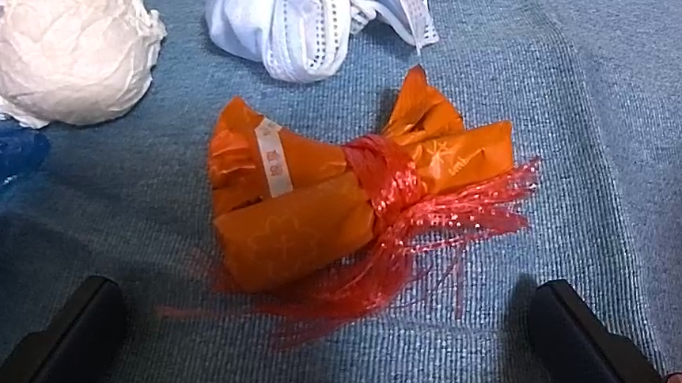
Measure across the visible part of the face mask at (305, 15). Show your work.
Physical size ≈ 7.1 cm
Endpoints: (206, 24), (428, 5)
Size in pixels = sqrt((428 - 206)^2 + (24 - 5)^2) = 223 px
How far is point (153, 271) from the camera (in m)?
0.11
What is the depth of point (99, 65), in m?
0.13
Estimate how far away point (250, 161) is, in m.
0.11
